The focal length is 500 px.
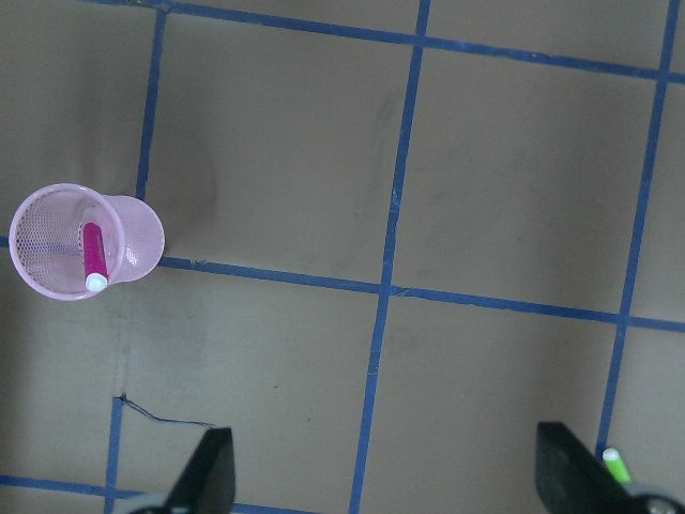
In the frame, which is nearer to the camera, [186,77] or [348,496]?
[186,77]

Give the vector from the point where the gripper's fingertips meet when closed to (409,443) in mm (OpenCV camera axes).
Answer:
(53, 130, 340)

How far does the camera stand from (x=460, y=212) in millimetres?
484

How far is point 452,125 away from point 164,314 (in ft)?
1.096

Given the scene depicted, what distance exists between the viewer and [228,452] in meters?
0.139

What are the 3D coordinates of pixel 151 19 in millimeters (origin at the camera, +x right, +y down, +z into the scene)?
(-182, -224, 468)

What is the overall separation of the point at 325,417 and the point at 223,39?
0.379m

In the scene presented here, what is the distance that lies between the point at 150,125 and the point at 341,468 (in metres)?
0.385

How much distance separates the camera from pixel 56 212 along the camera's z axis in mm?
424

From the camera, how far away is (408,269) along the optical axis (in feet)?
1.600

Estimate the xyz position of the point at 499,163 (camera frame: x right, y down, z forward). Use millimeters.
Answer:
(149, -91, 482)

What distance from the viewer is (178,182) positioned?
1.571 ft

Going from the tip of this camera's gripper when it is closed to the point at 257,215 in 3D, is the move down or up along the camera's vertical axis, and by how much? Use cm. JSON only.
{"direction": "up", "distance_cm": 9.8}

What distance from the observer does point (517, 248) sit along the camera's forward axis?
1.599 ft

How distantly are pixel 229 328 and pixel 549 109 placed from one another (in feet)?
1.232

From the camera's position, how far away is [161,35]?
18.47 inches

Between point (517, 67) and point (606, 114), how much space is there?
0.319 feet

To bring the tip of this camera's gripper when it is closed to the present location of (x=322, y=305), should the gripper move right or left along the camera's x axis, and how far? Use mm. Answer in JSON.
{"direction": "left", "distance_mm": 33}

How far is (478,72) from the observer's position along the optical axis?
0.475m

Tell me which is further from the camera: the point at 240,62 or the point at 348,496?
the point at 348,496

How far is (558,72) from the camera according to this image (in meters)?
0.476

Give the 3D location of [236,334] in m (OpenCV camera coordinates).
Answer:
(-0.107, 0.076, 0.490)

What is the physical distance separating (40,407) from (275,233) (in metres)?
0.292

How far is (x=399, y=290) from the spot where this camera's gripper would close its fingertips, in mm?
333
